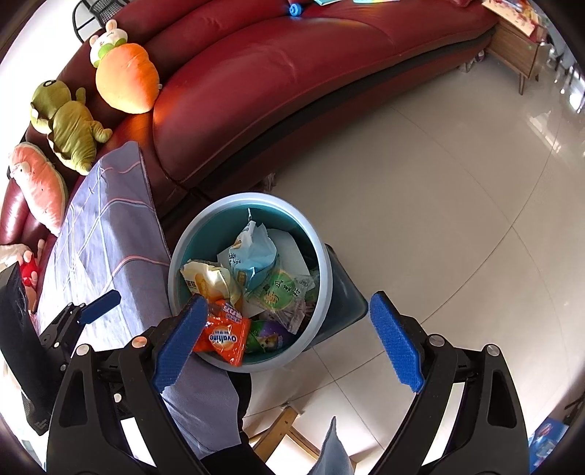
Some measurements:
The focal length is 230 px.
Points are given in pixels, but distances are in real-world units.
Between the point at (259, 243) and the point at (152, 124), what's the distance? 0.562 m
Along the viewing direction, how far away is the point at (152, 124)? 0.533 m
How far away does the point at (259, 243) sit from the point where this was shot? 0.306 m
